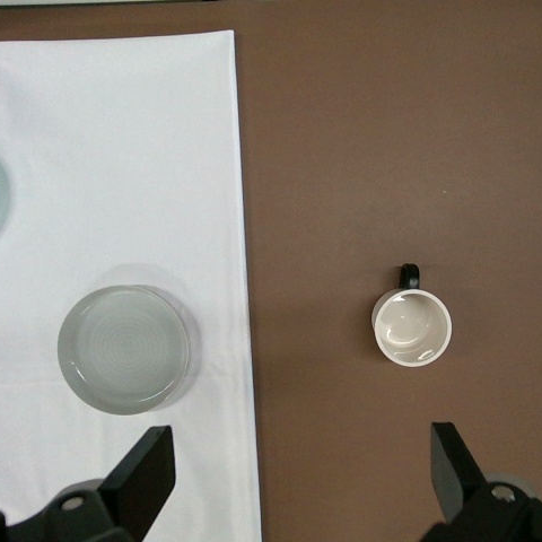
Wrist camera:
For a 300 mm opening, is the gray plate narrow enough? yes
Measure how far the white mug located at column 412, row 328 and the gray plate located at column 123, row 349 are from each other. A string stretched from the white mug to the gray plate would measure 412 mm.
What depth would a depth sensor at the camera report for the white mug? Looking through the camera, the white mug is about 615 mm away.
